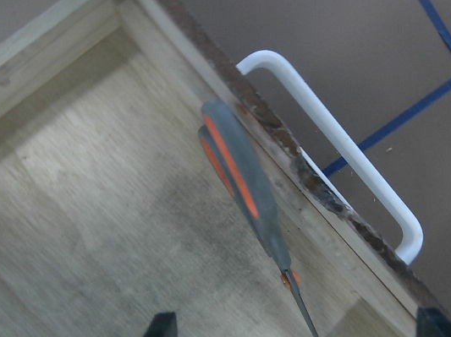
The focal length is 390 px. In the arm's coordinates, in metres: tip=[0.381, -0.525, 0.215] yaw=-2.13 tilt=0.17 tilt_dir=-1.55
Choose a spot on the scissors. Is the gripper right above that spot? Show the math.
Scissors: pixel (226, 145)
Going straight down, the gripper lands at: (261, 260)
Offset right in the image ≈ -0.024 m
Offset up in the image ≈ 0.075 m
Image right, in the arm's axes = (cos(yaw), sin(yaw)) = (cos(-2.13), sin(-2.13)) = (-0.531, -0.848)
Image up, in the arm's axes = (-sin(yaw), cos(yaw)) = (0.848, -0.531)
Move = offset right × image right + offset up × image up = -0.024 × (-0.531, -0.848) + 0.075 × (0.848, -0.531) = (0.076, -0.019) m
Target = tip + move = (0.381, -0.525) + (0.076, -0.019) = (0.457, -0.544) m
Length of the move = √(0.076² + (-0.019)²) = 0.078 m
Lined up (within 0.02 m)? 0.078 ≥ 0.02, so no
